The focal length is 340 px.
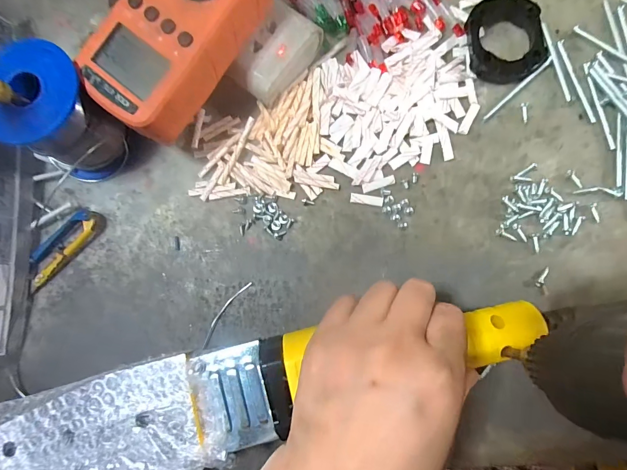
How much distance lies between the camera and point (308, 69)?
0.865 ft

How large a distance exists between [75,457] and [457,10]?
0.39 m

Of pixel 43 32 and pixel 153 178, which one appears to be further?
pixel 43 32

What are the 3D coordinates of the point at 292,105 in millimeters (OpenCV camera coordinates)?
(-15, -92, 254)

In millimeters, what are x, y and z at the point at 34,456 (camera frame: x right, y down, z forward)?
(-166, 132, 195)

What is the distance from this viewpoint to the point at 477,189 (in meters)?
0.24

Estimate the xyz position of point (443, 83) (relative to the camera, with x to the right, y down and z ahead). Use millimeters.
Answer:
(93, -107, 252)

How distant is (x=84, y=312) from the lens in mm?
253

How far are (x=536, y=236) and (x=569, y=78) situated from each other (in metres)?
0.12

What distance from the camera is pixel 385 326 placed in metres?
0.16

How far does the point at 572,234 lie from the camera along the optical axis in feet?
0.75

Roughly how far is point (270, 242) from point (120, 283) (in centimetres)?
11.7

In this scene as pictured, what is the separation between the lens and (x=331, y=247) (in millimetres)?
244

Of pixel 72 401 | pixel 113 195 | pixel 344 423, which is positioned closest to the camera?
pixel 344 423

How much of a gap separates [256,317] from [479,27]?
0.26m

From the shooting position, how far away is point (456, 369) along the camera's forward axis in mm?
138

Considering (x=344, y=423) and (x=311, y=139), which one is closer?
(x=344, y=423)

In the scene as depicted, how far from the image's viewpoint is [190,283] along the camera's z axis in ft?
0.81

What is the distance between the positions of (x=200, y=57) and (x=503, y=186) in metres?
0.21

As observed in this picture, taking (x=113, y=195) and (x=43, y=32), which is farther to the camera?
(x=43, y=32)

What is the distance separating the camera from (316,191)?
0.818 ft

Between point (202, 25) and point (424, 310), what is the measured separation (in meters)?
0.20

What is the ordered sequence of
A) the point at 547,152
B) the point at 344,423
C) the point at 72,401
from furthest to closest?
the point at 547,152 > the point at 72,401 > the point at 344,423
